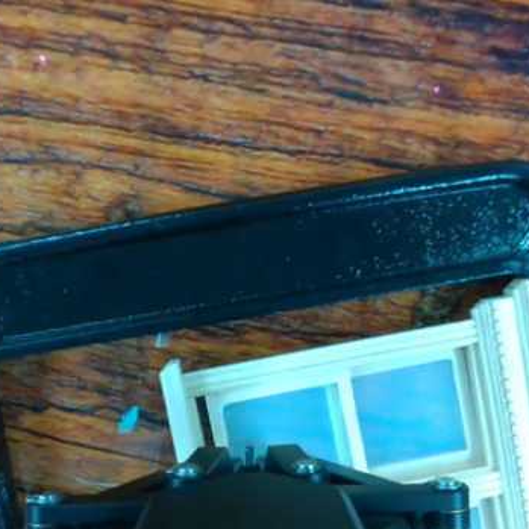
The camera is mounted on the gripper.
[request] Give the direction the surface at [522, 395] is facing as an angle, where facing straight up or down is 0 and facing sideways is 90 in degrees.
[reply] 9 degrees
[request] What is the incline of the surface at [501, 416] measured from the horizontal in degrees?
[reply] 39 degrees
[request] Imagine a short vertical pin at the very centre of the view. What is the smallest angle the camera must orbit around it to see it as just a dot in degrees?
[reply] 5 degrees
